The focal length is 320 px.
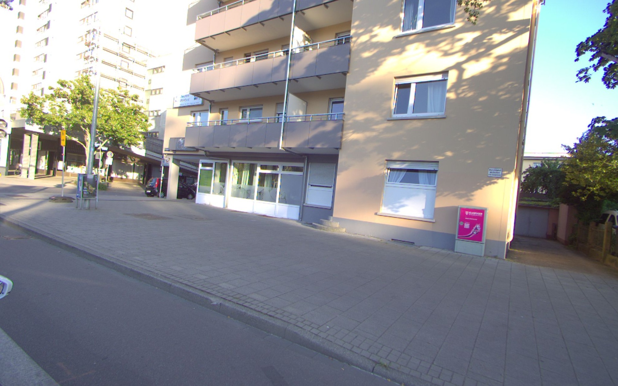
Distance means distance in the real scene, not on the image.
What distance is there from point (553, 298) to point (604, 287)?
2.12 meters

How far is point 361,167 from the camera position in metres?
11.4

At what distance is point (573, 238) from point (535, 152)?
146ft

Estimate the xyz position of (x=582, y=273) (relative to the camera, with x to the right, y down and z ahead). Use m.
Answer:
(6.85, 1.74, 7.99)

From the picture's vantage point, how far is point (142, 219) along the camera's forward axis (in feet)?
33.5

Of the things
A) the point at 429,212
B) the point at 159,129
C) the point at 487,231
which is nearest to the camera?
the point at 487,231

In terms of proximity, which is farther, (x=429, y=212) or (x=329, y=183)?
(x=329, y=183)

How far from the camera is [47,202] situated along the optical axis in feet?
43.2

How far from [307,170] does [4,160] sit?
34.2m

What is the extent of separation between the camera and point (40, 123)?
27899mm

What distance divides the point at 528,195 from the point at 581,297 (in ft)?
102

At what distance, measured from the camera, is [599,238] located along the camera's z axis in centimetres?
1236

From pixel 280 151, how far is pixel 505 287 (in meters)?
10.8

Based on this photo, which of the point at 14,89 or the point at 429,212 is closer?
the point at 429,212

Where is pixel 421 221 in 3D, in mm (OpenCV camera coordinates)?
(3586, 604, 10216)

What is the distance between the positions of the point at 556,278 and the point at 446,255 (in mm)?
2438

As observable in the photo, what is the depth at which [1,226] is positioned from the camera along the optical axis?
7664 millimetres

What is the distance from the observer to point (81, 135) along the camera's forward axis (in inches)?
1274

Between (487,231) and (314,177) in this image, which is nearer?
(487,231)

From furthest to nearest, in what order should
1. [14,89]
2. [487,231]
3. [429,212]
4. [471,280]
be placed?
[14,89]
[429,212]
[487,231]
[471,280]

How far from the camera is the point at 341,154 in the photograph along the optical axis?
1191 cm

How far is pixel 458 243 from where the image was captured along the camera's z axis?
30.4ft

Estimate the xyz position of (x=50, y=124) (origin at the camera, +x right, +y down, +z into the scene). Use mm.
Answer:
(-23782, -6749, 29035)
